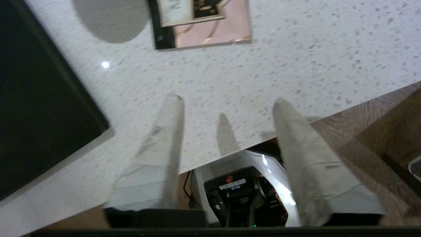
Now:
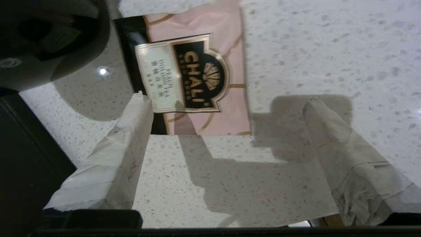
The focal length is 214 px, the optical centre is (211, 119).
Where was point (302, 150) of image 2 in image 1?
[296, 54]
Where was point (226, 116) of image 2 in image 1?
[229, 22]
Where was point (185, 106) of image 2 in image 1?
[194, 16]
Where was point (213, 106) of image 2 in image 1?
[218, 12]
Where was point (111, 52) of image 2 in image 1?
out of view
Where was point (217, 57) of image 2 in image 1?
out of view
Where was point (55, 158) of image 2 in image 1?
[73, 83]
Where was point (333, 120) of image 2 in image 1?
moved
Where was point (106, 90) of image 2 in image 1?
[122, 11]
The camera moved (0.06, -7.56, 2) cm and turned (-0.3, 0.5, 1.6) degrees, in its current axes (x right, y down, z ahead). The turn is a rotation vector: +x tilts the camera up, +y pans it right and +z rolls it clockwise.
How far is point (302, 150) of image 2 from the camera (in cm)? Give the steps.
In image 1: (296, 54)
Lens distortion: small
With the camera's turn undone = (296, 54) rotated by (0.3, -0.5, -1.6) degrees = (292, 51)
Parallax in y = 51 - 150 = -99 px
Pixels from centre = 51 - 119 = -68 px
Depth = (focal length * move down - pixels from centre * move ahead) / parallax = (214 * (-7.56) - (-68) * 2) / (-99) = (-1617.84 - (-136)) / (-99) = -1481.84 / (-99) = 15.0 cm
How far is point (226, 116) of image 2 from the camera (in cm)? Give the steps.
In image 1: (229, 22)
Lens distortion: small
With the camera's turn undone = (229, 22) rotated by (0.3, -0.5, -1.6) degrees = (224, 20)
Parallax in y = 20 - 116 = -96 px
Pixels from centre = 20 - 119 = -99 px
Depth = (focal length * move down - pixels from centre * move ahead) / parallax = (214 * (-7.56) - (-99) * 2) / (-96) = (-1617.84 - (-198)) / (-96) = -1419.84 / (-96) = 14.8 cm
